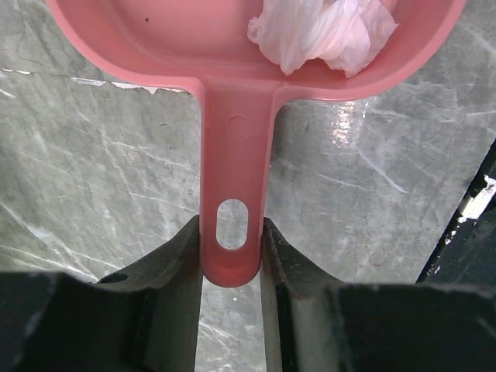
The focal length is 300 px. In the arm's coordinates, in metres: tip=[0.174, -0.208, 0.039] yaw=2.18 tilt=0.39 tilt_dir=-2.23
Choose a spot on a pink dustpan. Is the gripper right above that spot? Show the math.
Pink dustpan: pixel (190, 46)
Going straight down, the gripper lands at: (234, 223)
Gap right in the picture ≈ -0.022 m
Gap up in the picture ≈ 0.078 m
Picture right, in the arm's axes = (cos(yaw), sin(yaw)) = (cos(2.18), sin(2.18)) = (-0.572, 0.820)
Picture up, in the arm's axes = (-sin(yaw), cos(yaw)) = (-0.820, -0.572)
Move = gap right · picture right + gap up · picture up = -0.022 · (-0.572, 0.820) + 0.078 · (-0.820, -0.572) = (-0.051, -0.063) m
Target = tip + move = (0.174, -0.208) + (-0.051, -0.063) = (0.123, -0.271) m
Length of the move = √((-0.051)² + (-0.063)²) = 0.081 m
Lined up (within 0.02 m)? 0.081 ≥ 0.02, so no
